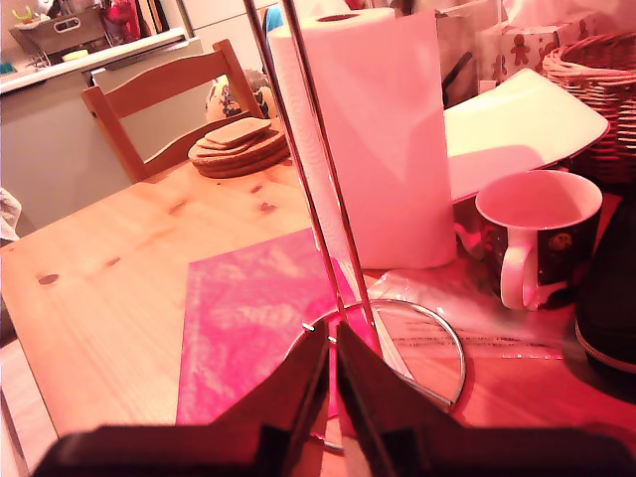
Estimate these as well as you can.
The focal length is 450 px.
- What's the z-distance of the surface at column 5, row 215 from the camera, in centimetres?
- 175.9 centimetres.
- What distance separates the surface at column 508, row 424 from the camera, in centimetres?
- 27.3 centimetres.
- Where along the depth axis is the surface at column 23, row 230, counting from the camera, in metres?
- 1.813 metres.
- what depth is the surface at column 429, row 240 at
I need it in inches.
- 15.5 inches.
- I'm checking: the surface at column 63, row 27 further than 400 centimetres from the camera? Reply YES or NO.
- NO.
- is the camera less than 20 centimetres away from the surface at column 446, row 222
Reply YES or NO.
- NO.
